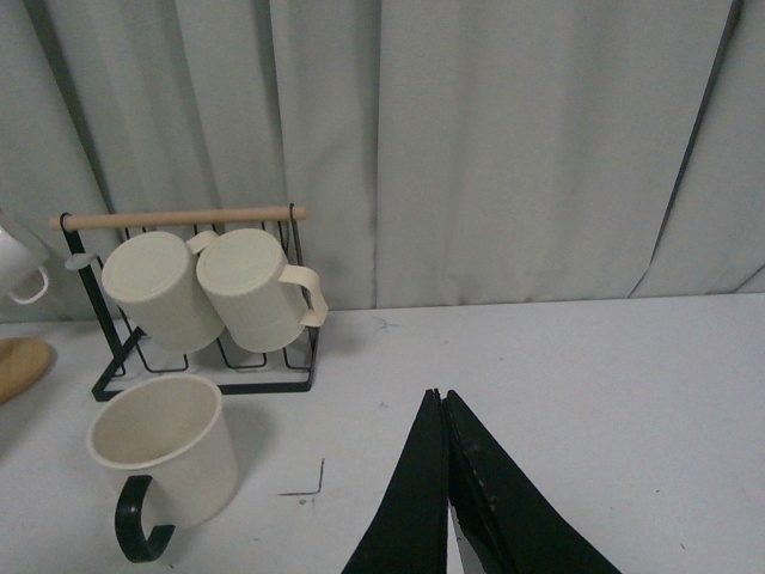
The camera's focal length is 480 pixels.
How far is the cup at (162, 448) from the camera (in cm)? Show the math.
Real size: about 11.6 cm
Edge pixels: (142, 383), (188, 527)
Apparent size = sqrt((188 - 142)^2 + (527 - 383)^2) = 151 px
Depth = focal length * real size / apparent size = 480 * 11.6 / 151 = 36.9 cm
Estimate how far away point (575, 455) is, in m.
0.41
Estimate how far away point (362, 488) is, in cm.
39.1
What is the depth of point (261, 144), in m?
0.46
